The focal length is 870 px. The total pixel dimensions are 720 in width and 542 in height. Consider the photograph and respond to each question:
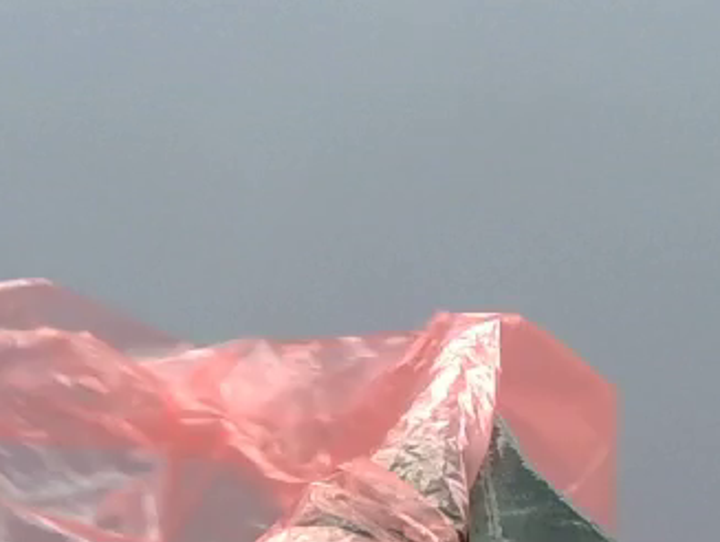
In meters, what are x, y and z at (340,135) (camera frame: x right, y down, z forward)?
(-0.013, -0.098, 0.643)

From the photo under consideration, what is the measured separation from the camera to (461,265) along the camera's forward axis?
580 millimetres

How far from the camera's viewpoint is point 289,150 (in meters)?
0.653

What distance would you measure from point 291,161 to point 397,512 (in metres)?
0.570

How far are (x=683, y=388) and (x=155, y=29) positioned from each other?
19.79 inches

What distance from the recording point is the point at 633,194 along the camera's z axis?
554 millimetres

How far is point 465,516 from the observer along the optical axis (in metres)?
0.091

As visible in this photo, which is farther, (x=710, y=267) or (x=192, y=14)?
(x=192, y=14)

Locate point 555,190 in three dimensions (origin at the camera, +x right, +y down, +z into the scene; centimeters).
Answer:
(13.2, -5.4, 57.3)

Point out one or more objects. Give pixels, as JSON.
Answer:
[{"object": "bag", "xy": [75, 406]}]

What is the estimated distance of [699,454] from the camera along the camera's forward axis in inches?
19.47

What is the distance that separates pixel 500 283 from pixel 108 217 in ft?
1.023

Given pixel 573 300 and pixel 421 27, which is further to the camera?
pixel 421 27

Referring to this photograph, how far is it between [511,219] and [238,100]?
0.786ft

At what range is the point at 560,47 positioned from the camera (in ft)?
1.984

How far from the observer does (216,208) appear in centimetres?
65.9

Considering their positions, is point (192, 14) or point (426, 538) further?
point (192, 14)

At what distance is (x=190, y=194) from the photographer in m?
0.670
